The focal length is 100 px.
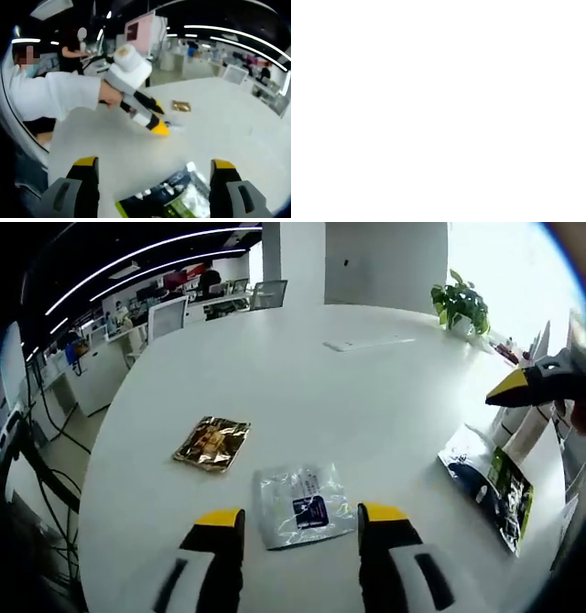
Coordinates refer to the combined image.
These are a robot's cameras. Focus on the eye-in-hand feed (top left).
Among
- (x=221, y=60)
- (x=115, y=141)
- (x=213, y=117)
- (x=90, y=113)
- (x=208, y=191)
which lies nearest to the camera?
(x=208, y=191)

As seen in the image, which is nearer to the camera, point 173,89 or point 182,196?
point 182,196

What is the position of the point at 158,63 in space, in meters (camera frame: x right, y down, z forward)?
(0.421, -1.560, 3.260)

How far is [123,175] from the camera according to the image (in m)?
0.153

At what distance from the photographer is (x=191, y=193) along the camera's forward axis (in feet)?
0.373

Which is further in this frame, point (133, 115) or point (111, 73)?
point (133, 115)

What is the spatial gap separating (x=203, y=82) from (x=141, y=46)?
426mm

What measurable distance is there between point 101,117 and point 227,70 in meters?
1.578

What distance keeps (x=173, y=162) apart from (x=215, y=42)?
451.2cm

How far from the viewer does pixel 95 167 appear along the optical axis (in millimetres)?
80

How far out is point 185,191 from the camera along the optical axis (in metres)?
0.119

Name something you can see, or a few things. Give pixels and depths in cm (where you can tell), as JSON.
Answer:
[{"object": "white sleeve", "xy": [53, 97]}, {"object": "gold sachet", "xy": [181, 106], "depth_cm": 33.3}, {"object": "clear sachet", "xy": [175, 127]}]

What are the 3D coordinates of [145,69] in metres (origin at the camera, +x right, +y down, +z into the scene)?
(0.000, -0.067, 0.164)

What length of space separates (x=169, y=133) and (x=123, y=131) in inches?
4.47

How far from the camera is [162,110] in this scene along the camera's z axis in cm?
27.8

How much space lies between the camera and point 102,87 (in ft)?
0.561

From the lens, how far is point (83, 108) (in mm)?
342

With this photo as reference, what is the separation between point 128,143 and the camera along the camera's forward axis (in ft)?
0.710
